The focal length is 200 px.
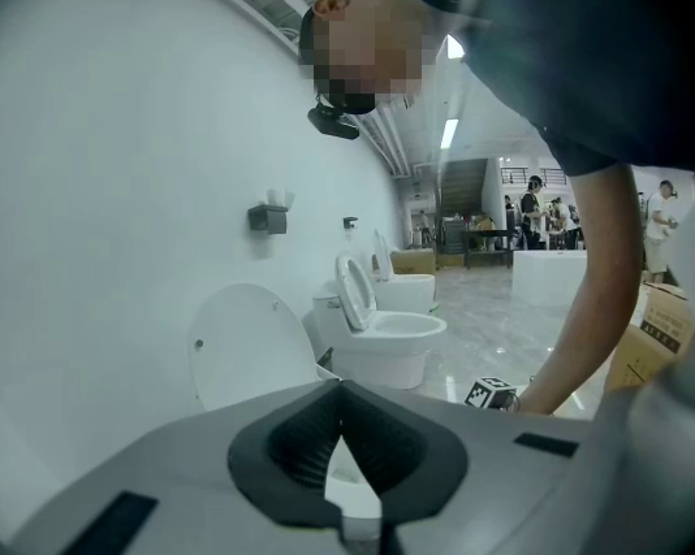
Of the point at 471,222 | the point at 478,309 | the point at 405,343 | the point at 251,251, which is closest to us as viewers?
the point at 251,251

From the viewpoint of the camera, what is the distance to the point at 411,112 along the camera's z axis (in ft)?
7.984

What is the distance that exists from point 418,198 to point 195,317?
522.5cm

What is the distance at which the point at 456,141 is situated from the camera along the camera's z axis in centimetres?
297.2

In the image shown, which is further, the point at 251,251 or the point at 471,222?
the point at 471,222

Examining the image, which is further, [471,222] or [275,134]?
[471,222]

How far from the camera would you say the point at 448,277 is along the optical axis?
3.320 metres

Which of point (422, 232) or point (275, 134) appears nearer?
point (275, 134)

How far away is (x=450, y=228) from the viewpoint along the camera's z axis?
390.0 centimetres

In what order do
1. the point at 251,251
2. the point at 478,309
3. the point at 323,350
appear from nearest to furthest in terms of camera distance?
the point at 251,251, the point at 323,350, the point at 478,309

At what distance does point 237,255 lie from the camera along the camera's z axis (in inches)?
30.38

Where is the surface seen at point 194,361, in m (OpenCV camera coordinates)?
(-0.292, 0.162, 0.294)

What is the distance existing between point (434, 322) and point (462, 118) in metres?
3.339

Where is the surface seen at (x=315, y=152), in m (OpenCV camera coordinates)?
(-0.243, -0.992, 1.384)

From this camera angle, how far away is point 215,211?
667 millimetres

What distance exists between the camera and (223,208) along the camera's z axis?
69.9 cm

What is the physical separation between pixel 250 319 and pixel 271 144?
39.71 inches

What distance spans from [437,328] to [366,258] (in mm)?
1544

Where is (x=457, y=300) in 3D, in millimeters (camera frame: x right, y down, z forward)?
(1357, 282, 2234)

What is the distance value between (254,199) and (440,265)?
4099 millimetres

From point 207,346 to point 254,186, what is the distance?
805mm

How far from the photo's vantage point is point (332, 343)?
3.556 feet

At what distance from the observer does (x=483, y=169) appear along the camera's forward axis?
3625mm
